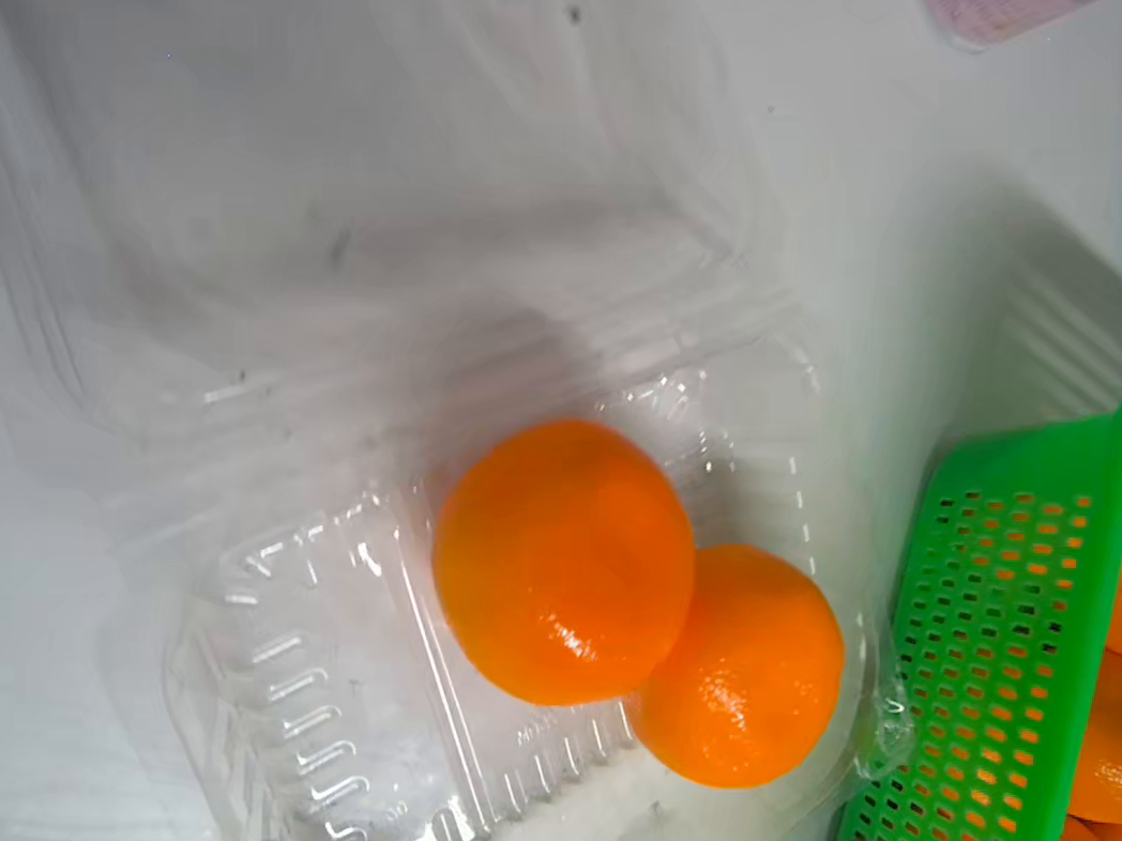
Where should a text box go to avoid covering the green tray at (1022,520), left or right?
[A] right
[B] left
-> [B]
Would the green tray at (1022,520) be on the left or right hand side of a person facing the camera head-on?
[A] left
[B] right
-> [A]
